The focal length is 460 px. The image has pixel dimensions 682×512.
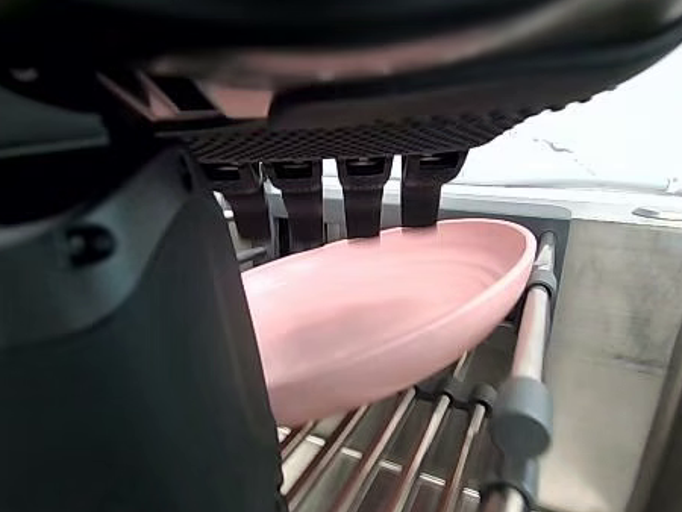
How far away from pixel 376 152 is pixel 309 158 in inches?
0.50

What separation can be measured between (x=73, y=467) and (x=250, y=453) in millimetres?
25

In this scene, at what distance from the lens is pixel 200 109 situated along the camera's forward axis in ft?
0.203

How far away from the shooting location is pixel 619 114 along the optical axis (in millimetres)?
335

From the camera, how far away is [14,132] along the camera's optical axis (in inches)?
2.06

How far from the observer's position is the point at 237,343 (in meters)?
0.067

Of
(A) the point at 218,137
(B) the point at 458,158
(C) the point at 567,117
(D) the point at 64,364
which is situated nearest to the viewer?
(D) the point at 64,364

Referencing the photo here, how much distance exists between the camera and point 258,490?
0.223 feet

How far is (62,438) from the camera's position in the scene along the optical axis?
0.048 m

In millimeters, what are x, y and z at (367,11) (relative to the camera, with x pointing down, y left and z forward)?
(-23, -3, 44)

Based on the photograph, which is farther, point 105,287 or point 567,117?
point 567,117

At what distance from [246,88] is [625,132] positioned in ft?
1.188

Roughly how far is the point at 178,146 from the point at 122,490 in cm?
4.3

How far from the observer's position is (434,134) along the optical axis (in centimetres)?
7.7

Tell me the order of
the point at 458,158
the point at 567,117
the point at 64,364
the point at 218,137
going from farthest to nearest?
the point at 567,117
the point at 458,158
the point at 218,137
the point at 64,364

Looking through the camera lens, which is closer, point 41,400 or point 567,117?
point 41,400

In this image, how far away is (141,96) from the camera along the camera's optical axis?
5.5 centimetres

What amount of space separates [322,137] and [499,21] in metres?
0.039

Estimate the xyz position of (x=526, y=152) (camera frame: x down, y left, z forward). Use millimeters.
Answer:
(-83, -149, 369)

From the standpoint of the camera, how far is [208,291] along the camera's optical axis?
61 mm

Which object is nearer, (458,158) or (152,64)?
(152,64)

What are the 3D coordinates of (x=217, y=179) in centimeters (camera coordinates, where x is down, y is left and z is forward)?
(-1.8, 3.0, 11.1)
